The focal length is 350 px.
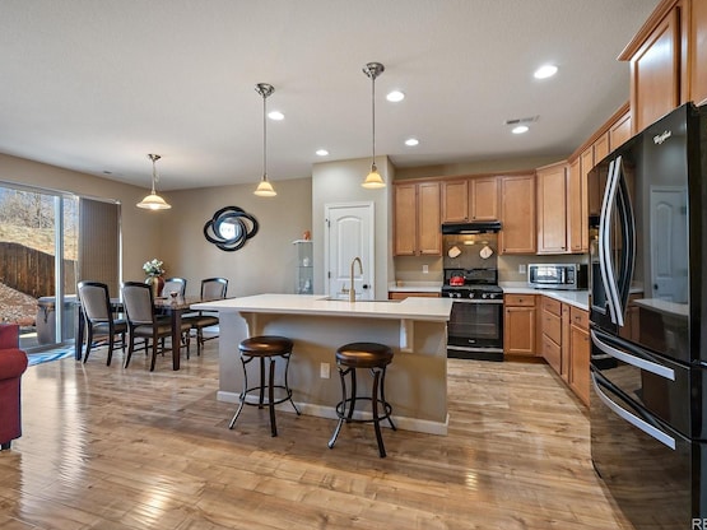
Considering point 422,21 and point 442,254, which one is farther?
point 442,254

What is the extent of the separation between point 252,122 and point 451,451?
135 inches

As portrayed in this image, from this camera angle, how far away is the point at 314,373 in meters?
2.84

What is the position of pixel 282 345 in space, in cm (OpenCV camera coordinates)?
(-52, 59, 257)

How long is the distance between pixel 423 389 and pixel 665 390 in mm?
1466

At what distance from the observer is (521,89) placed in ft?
9.29

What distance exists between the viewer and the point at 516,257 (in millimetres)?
4778

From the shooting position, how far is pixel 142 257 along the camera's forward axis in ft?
21.4

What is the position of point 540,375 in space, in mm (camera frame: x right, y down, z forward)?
(2056, 1203, 3700)

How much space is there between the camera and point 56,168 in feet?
17.1

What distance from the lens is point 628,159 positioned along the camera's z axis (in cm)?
150

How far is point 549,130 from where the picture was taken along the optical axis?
370 cm

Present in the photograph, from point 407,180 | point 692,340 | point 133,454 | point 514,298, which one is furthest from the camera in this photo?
point 407,180

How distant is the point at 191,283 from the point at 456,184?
513 cm

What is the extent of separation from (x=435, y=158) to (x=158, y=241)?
17.8 feet

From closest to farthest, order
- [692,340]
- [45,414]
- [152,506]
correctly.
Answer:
[692,340] < [152,506] < [45,414]

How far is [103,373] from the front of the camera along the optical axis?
400 cm

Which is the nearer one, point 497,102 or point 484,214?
point 497,102

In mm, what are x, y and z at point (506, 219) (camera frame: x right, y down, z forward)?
(2053, -606, 4528)

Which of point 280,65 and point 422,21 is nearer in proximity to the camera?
point 422,21

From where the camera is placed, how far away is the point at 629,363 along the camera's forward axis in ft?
4.84

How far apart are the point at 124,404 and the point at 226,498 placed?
6.08 ft

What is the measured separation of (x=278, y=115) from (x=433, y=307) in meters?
2.40
